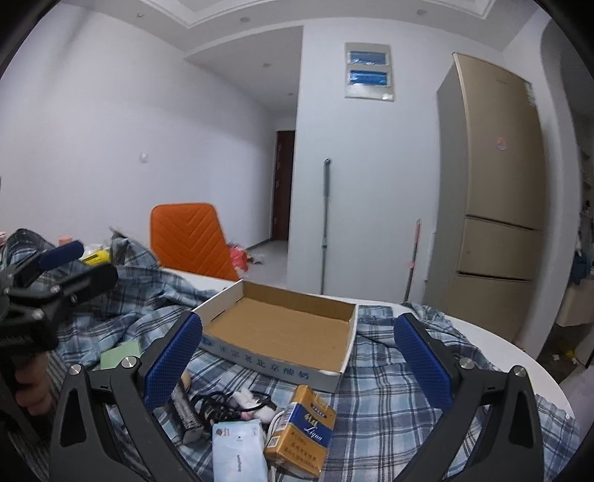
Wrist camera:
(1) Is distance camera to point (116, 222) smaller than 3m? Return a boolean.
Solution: True
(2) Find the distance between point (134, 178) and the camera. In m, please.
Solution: 1.47m
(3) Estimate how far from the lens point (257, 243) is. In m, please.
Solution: 3.96m
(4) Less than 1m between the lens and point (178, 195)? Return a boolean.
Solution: False
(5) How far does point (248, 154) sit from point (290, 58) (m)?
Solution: 1.70m
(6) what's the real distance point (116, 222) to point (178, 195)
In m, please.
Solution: 0.77m
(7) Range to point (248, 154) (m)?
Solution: 3.26m
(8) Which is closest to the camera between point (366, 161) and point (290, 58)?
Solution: Point (366, 161)
